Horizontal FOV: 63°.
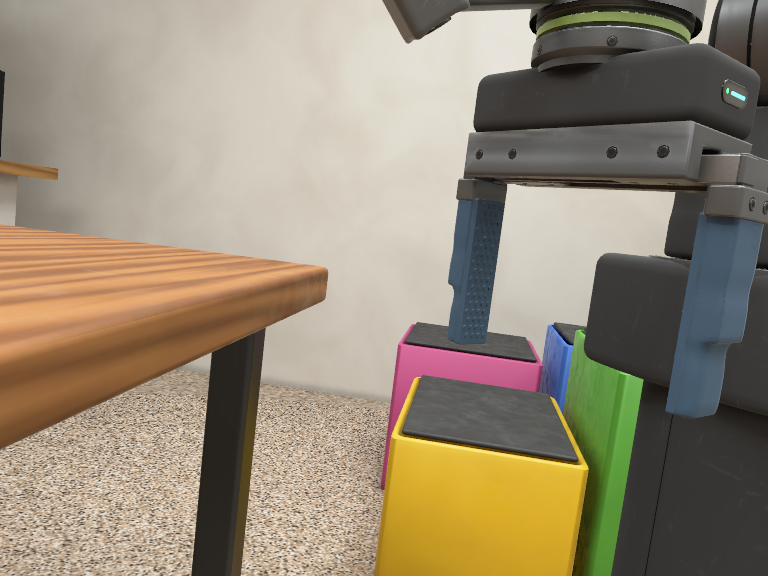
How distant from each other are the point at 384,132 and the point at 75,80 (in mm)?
1556

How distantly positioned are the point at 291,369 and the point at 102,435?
1025 mm

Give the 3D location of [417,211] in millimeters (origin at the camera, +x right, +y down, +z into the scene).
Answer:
(155, -353, 2906)

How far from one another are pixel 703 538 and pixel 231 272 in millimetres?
488

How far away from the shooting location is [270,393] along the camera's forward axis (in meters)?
2.921

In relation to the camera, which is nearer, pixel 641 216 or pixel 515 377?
pixel 515 377

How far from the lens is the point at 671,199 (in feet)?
9.010

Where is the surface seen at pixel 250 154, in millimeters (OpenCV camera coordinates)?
(-635, -635, 2994)

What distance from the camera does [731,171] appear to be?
8.49 inches

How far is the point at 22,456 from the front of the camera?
1.949 m

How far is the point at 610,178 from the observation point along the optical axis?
0.245 metres

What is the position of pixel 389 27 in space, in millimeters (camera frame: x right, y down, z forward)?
(25, -1180, 2851)

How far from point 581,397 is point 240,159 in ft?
6.791

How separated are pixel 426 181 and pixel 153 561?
1953 mm

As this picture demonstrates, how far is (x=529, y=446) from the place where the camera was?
129.1 cm

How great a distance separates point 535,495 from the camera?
4.117 ft

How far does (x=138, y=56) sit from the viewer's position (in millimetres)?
3029

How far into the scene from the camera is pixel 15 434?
0.939 feet

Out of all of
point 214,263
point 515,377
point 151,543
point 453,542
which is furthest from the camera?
point 515,377

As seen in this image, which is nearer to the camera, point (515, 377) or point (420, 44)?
point (515, 377)

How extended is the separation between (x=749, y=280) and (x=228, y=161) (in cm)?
298.0

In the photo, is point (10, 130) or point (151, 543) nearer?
point (151, 543)

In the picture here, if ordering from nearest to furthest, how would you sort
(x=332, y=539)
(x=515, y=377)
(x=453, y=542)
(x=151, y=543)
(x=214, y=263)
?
(x=214, y=263)
(x=453, y=542)
(x=151, y=543)
(x=332, y=539)
(x=515, y=377)
